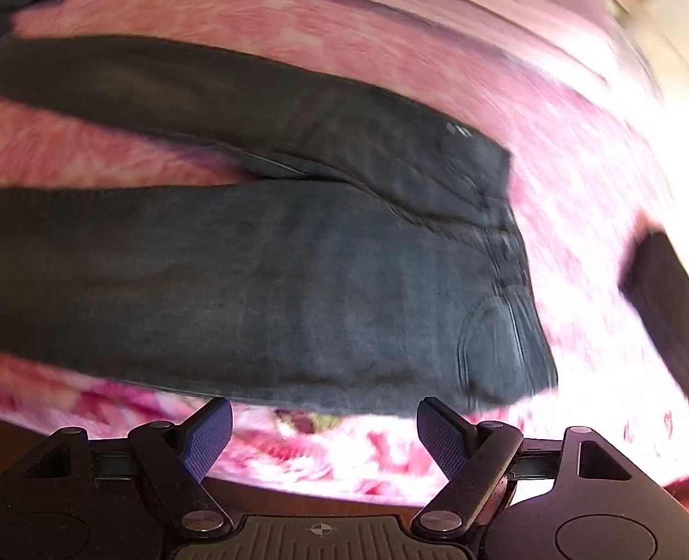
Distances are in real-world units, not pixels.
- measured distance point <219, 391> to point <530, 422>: 33.8 centimetres
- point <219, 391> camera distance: 32.3 centimetres
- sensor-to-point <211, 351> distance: 33.5 centimetres
